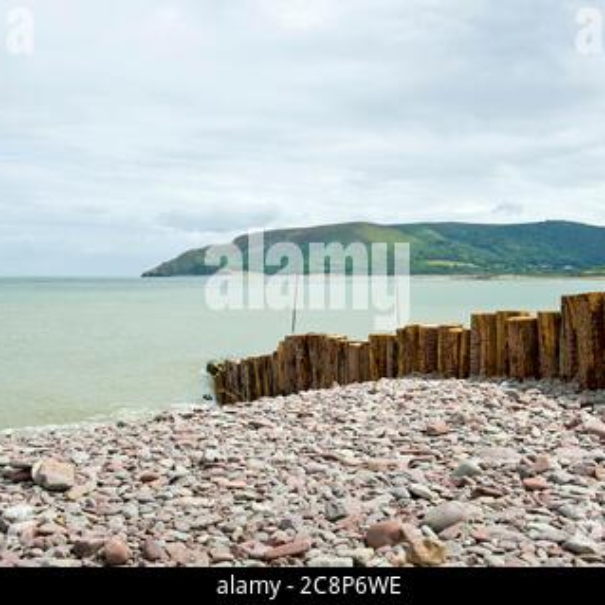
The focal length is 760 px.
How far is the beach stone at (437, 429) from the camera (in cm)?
716.8
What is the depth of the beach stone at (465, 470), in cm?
600.0
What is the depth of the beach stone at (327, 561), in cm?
474.2
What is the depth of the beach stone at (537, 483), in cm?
579.3
